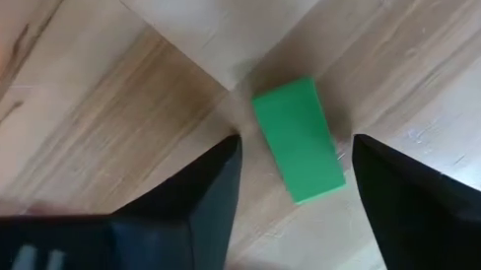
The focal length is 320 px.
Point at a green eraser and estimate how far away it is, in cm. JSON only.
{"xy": [298, 139], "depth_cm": 10.5}
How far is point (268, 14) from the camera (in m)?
0.09
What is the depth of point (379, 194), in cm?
8.5
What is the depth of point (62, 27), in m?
0.09
